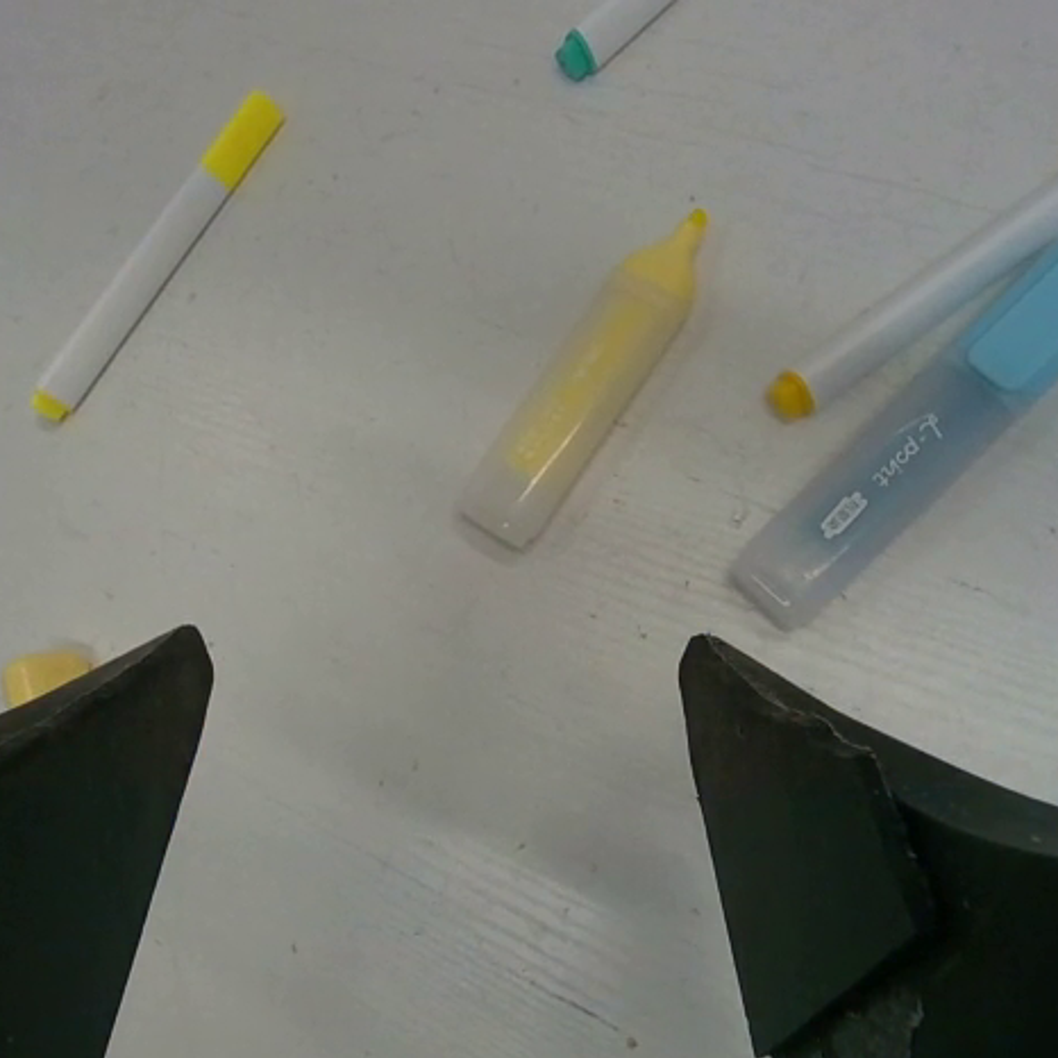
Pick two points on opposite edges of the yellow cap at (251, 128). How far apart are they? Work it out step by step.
Real size ~ 3.0 cm
Opposite edges: (216, 175), (272, 101)
Size in pixels = sqrt((272 - 216)**2 + (175 - 101)**2) = 93 px
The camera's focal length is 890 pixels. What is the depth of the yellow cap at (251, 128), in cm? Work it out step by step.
Distance = focal length * real size / size in pixels = 890 * 3.0 / 93 = 28.7 cm
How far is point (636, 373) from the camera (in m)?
0.233
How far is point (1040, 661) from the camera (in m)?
0.208
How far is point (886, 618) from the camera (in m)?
0.217
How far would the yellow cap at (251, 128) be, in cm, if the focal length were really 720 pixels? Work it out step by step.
Distance = focal length * real size / size in pixels = 720 * 3.0 / 93 = 23.2 cm
